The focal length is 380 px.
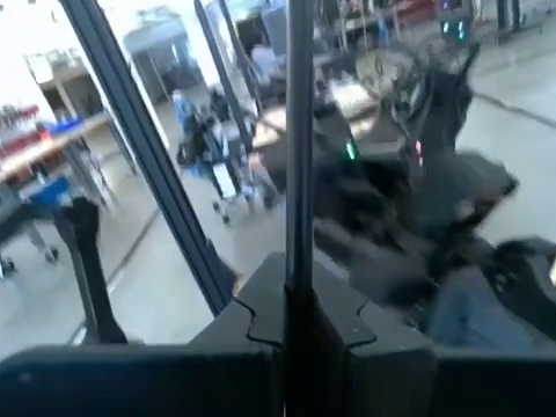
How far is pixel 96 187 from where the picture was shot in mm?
4454

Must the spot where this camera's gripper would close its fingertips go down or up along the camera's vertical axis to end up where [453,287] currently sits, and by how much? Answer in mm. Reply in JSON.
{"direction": "down", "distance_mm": 27}

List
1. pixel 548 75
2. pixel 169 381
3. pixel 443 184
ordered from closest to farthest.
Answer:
1. pixel 169 381
2. pixel 443 184
3. pixel 548 75

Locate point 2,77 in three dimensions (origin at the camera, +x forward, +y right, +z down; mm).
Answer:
(4096, -3166, -1513)

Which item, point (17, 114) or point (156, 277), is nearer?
point (156, 277)

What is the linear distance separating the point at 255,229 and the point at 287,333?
291.4cm

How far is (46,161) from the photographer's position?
4076 millimetres

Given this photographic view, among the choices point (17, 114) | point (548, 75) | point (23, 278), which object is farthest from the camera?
point (17, 114)

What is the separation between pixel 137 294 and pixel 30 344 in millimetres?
772

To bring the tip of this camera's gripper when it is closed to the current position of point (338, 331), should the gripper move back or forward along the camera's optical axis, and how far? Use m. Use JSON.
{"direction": "back", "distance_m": 0.045}

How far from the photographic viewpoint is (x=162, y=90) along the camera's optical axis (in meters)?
4.673

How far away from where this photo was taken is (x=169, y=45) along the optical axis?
450.4cm

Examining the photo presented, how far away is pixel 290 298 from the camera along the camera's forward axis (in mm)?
83

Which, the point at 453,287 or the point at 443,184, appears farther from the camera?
the point at 443,184

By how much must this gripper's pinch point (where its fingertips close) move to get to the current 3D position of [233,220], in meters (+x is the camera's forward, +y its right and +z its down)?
(3.142, -0.396, 0.087)

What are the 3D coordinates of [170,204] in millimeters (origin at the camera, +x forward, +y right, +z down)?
(532, -154, -6)

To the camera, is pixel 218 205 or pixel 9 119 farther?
pixel 9 119

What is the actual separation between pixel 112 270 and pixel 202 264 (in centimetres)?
289.0

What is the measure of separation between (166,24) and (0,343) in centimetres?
372.8

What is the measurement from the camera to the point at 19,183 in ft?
12.152

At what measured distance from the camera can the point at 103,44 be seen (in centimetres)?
44.2

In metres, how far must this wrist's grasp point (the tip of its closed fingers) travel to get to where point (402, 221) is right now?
0.182

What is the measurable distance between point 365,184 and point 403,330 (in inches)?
8.62

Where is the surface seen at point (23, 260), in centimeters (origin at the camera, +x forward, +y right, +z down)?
(372.7, -263.9, 53.5)

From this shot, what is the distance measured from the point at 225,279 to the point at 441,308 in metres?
0.418

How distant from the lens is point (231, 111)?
216.3 centimetres

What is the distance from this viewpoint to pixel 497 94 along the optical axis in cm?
388.6
